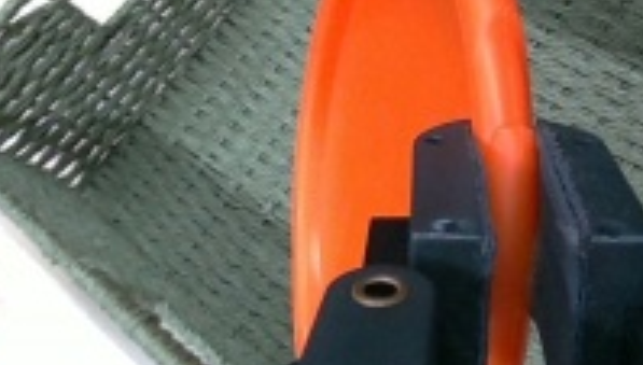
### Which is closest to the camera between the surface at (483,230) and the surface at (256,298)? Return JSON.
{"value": "surface at (483,230)"}

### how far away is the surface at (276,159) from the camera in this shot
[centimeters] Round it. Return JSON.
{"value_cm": 40}

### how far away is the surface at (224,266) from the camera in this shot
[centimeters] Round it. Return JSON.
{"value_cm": 39}

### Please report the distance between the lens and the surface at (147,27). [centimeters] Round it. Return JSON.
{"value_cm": 41}

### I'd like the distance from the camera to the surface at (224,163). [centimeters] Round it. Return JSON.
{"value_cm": 41}

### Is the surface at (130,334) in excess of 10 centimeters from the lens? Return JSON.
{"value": true}

